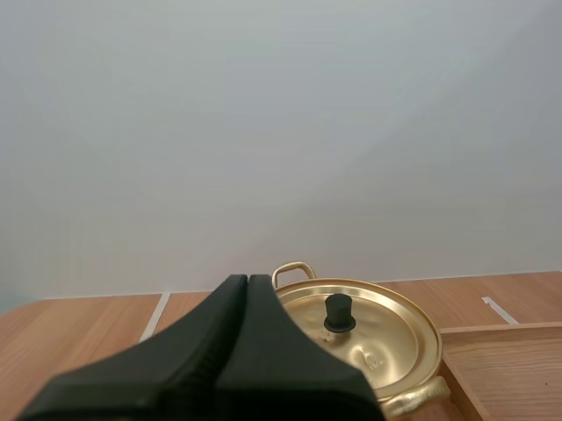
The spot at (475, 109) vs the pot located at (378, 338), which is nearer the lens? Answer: pot located at (378, 338)
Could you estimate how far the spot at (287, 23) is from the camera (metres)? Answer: 0.394
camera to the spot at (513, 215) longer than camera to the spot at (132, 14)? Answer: Yes.
